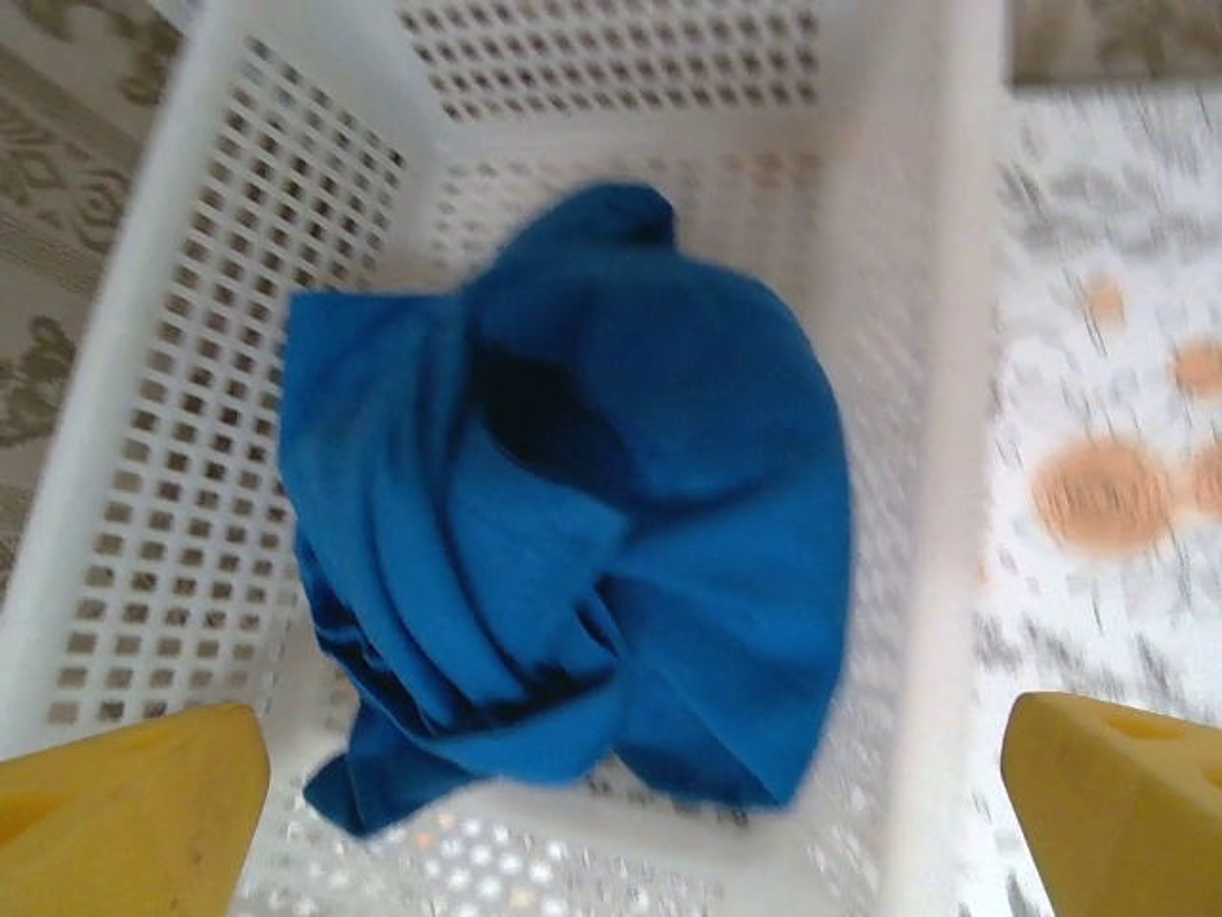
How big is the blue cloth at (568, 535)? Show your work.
Actual span ≈ 18.7 cm
Edge pixels: (546, 212), (585, 773)
Span in the image = √((585 - 546)² + (773 - 212)²) = 562 px
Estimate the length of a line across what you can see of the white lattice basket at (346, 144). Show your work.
Actual span ≈ 25.2 cm
Edge pixels: (54, 452), (980, 460)
Span in the image = √((980 - 54)² + (460 - 452)²) = 926 px
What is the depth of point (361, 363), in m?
0.270
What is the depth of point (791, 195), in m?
0.299
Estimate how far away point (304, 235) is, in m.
0.285
